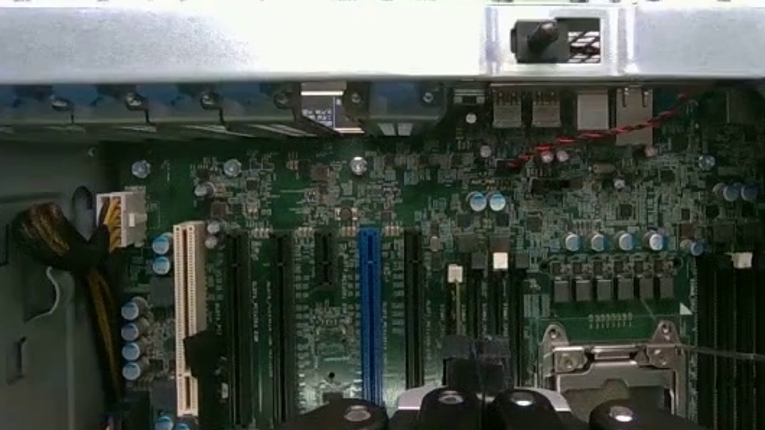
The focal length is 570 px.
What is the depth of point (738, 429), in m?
0.279
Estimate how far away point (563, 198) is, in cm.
27.5
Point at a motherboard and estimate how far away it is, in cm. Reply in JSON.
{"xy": [334, 259], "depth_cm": 26.2}
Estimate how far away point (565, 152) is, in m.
0.265
